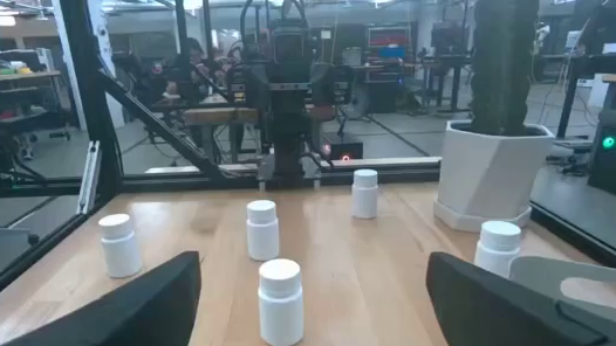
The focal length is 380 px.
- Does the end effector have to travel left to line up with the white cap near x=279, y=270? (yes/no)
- Yes.
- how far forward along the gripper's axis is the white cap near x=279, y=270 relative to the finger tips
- Approximately 197 mm.
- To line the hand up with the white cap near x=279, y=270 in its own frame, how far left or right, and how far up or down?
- Left: 13 mm, down: 111 mm.
